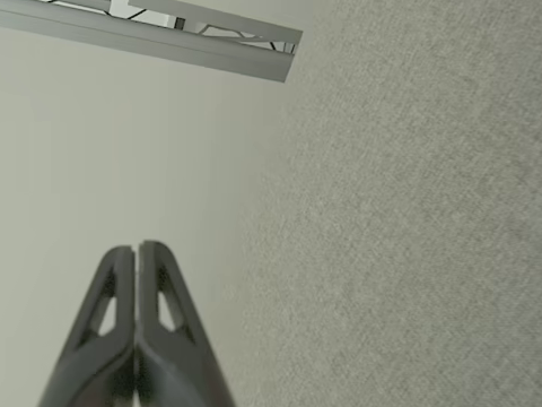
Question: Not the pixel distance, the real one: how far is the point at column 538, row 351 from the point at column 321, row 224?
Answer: 5.3 in

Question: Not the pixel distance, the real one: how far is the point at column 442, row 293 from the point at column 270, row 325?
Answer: 5.6 in

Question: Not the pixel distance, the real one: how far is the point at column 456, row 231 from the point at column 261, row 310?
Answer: 6.7 in

